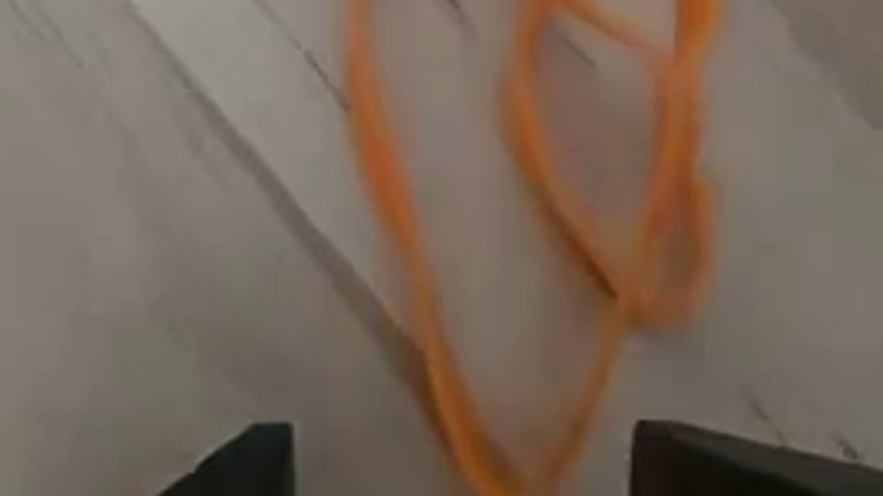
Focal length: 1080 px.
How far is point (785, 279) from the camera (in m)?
0.12
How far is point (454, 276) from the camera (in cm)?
11.9
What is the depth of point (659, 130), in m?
0.12
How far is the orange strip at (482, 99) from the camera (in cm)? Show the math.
Physical size ≈ 4.0 cm
Edges: (348, 99), (699, 99)
Size in pixels = 699 − 348 = 351 px
Depth = focal length × physical size ÷ size in pixels = 1080 × 4.0 ÷ 351 = 12.3 cm
